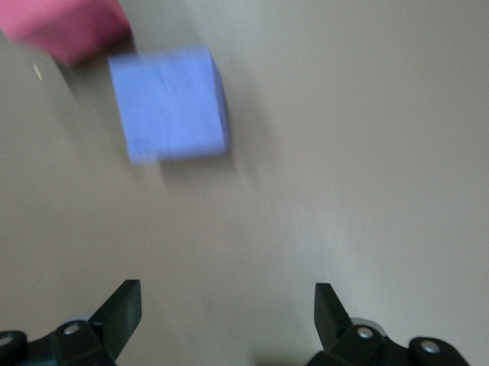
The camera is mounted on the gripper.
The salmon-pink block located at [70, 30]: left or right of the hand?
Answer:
left
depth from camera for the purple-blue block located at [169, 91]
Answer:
18.0cm
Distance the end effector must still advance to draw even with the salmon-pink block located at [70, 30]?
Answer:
4.9cm
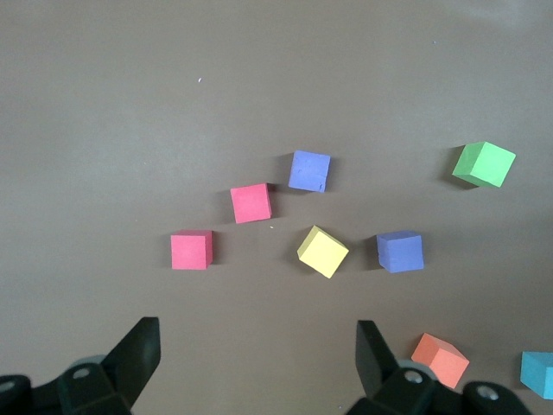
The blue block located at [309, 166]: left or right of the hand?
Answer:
right
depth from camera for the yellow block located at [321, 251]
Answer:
57.1cm
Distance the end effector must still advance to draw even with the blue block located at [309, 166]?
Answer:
40.2cm
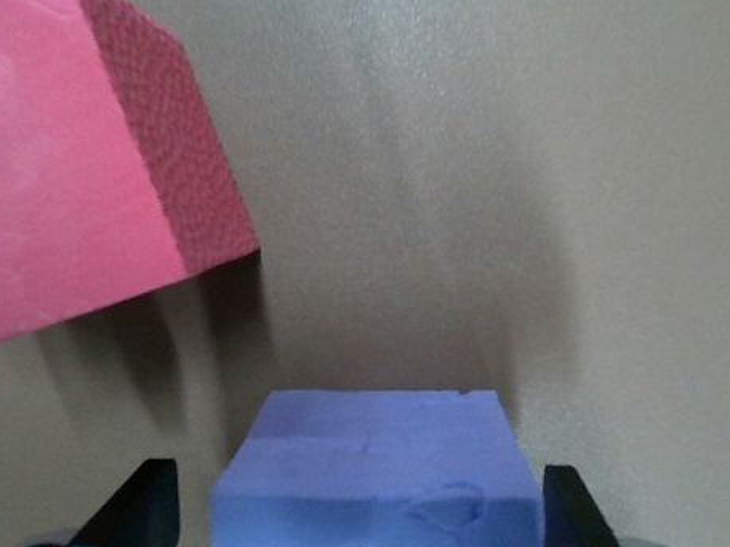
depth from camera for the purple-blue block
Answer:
11.4cm
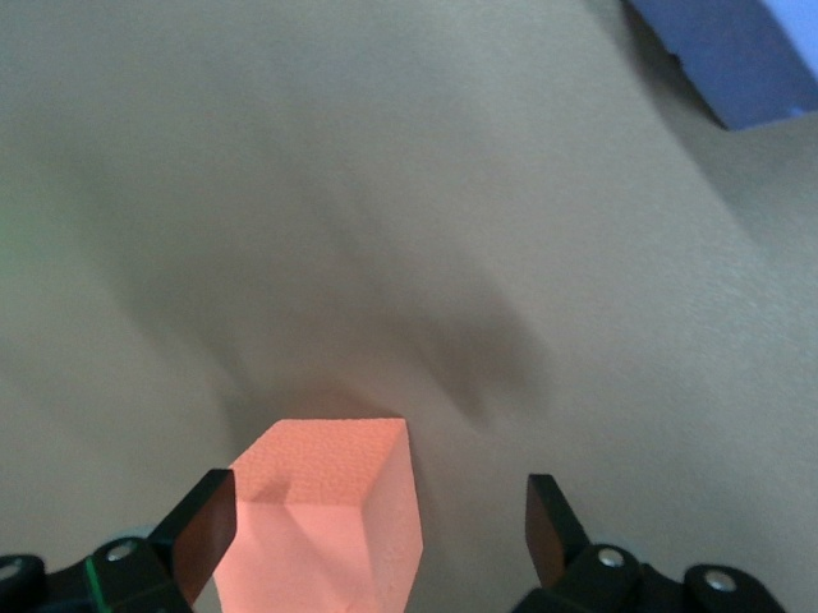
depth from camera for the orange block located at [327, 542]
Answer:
15.1cm
